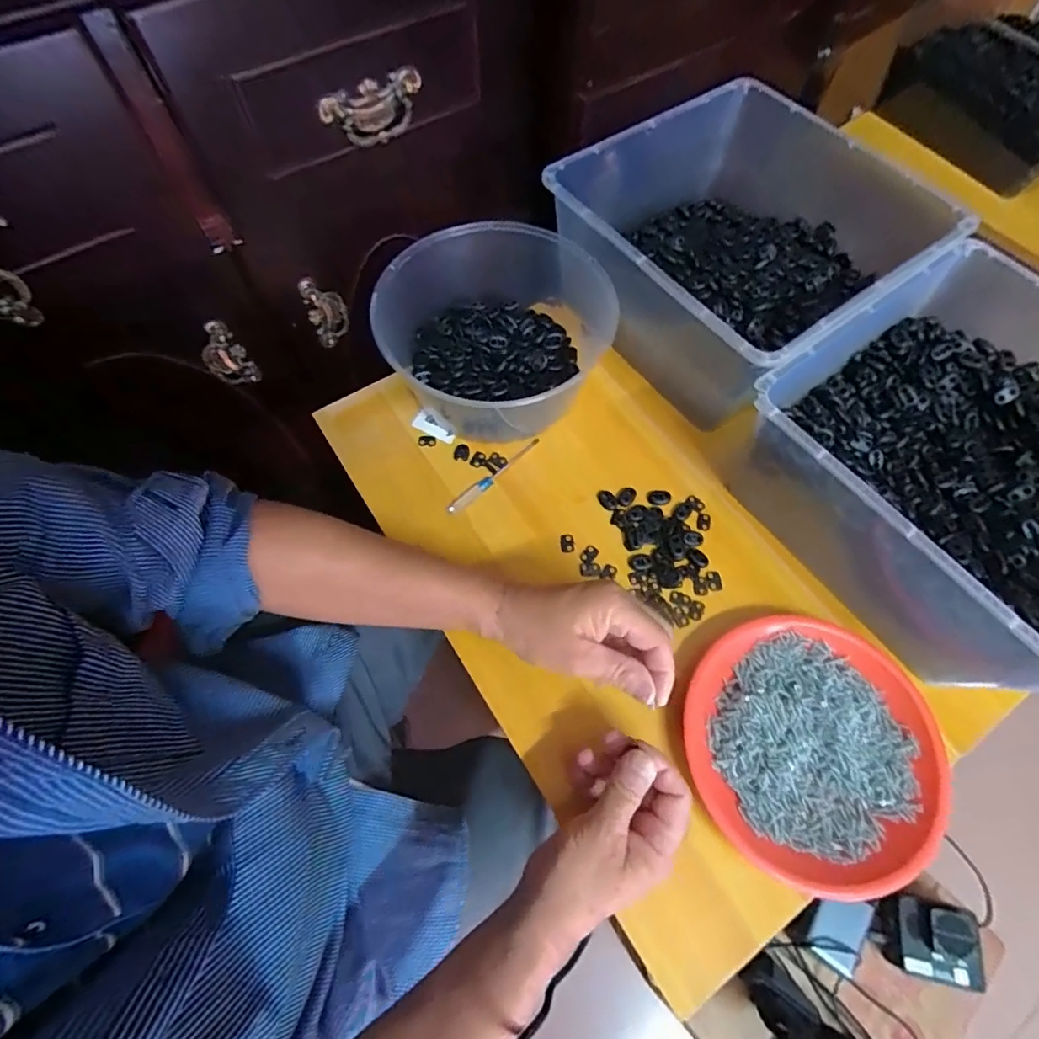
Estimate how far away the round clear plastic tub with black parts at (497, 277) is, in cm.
55.0
